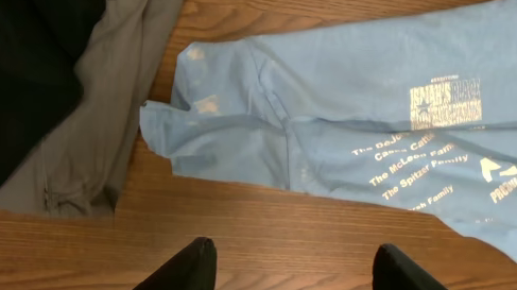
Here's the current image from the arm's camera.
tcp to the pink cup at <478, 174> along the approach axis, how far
Not in the image
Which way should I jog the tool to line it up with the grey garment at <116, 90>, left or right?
Left
